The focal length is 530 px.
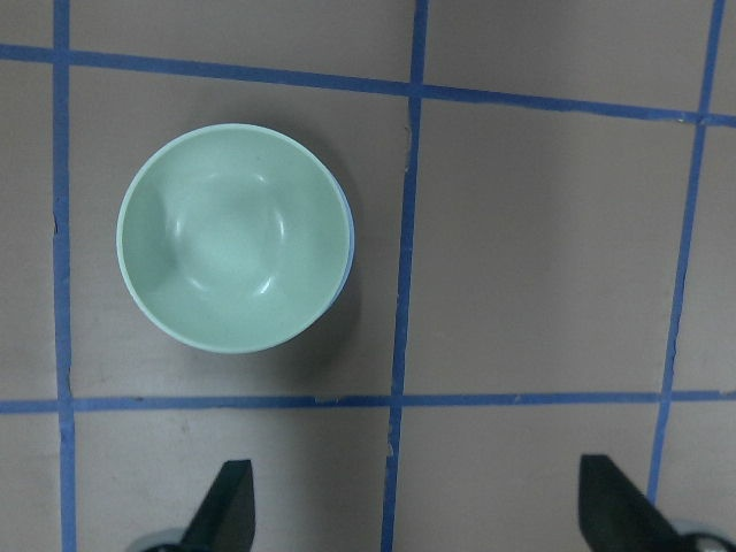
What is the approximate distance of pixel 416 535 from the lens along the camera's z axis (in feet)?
1.45

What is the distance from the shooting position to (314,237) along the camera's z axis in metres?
0.37

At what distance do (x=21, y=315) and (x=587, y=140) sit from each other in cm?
43.6

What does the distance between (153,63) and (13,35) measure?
0.09m

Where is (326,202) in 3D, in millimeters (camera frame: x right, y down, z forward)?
(-29, -49, 349)

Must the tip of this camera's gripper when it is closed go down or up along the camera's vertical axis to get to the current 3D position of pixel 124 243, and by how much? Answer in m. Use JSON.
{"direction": "up", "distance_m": 0.078}

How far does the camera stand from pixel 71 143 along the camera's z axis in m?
0.36

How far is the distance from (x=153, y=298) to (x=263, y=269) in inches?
3.17

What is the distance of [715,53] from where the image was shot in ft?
1.41

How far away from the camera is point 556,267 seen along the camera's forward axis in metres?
0.43

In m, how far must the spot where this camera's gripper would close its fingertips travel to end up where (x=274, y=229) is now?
0.25

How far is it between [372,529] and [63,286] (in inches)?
11.77

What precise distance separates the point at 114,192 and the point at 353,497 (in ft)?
0.96

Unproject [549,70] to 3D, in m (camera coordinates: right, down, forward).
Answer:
(0.136, -0.159, 0.407)

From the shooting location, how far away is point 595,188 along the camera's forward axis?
0.43m

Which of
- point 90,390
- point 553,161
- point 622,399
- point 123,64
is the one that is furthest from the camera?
point 622,399

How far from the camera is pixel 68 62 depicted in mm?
350

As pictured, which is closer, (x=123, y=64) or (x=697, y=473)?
(x=123, y=64)

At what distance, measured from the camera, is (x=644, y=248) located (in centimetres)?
44.3

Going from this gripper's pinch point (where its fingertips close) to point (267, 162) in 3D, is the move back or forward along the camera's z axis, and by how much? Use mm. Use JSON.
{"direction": "forward", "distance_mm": 188}

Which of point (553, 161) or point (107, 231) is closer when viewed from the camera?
point (107, 231)

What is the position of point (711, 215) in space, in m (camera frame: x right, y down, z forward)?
(0.287, -0.053, 0.449)

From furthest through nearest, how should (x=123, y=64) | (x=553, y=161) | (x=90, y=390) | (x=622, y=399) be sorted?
1. (x=622, y=399)
2. (x=553, y=161)
3. (x=90, y=390)
4. (x=123, y=64)

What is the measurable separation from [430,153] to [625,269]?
0.19 m

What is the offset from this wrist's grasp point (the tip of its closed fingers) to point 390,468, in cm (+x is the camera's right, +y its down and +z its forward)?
(0.3, 9.6, 27.0)

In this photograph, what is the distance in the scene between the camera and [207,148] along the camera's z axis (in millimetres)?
328

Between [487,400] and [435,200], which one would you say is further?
[487,400]
